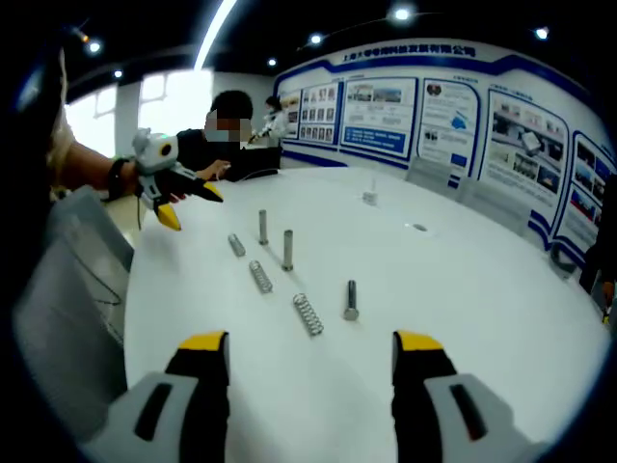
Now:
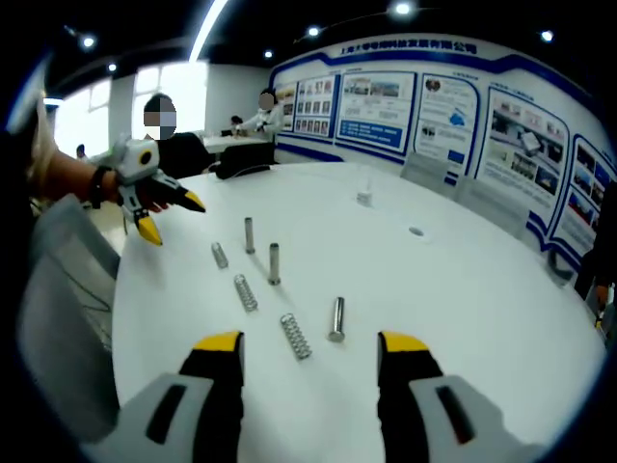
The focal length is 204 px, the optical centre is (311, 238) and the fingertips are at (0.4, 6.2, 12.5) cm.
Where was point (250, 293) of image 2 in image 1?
[265, 277]
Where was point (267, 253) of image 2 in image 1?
[281, 240]
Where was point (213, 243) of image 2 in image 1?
[230, 234]
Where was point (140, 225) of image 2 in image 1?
[159, 211]
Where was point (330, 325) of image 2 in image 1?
[343, 304]
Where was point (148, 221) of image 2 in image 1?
[168, 207]
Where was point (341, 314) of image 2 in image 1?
[354, 296]
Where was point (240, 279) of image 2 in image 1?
[255, 265]
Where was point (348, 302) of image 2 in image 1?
[359, 285]
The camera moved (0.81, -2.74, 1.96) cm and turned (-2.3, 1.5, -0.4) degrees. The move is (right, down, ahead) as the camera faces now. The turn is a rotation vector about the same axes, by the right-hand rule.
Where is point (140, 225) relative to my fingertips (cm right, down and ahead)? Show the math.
In image 1: (159, 211)
Lens distortion: too large to triangulate
Depth ≈ 19.1 cm
Right of the camera ≈ -21.9 cm
Down from the camera ≈ -1.7 cm
Offset = (right, down, depth) - fingertips = (-21.9, -1.7, 19.1) - (0.4, 6.2, 12.5) = (-22.3, -7.9, 6.6) cm
Between the fingers? no
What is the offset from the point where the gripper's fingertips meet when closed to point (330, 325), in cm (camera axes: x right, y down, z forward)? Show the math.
In image 1: (343, 304)
Lens distortion: too large to triangulate
Depth ≈ 21.3 cm
Right of the camera ≈ 2.1 cm
Down from the camera ≈ 9.7 cm
Offset = (right, down, depth) - fingertips = (2.1, 9.7, 21.3) - (0.4, 6.2, 12.5) = (1.7, 3.5, 8.8) cm
Between the fingers? no
